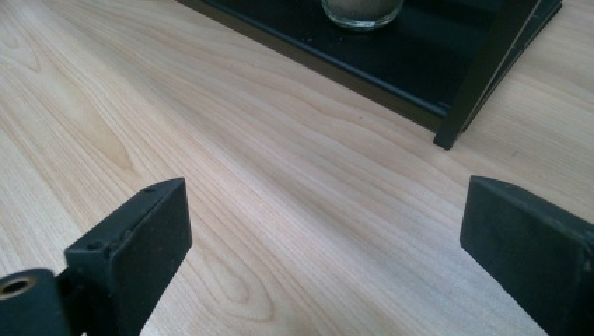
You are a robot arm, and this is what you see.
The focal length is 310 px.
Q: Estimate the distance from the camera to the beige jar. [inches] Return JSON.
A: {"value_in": 8.1}
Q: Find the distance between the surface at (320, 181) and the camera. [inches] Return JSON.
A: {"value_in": 6.6}
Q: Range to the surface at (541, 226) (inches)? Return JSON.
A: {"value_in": 2.6}
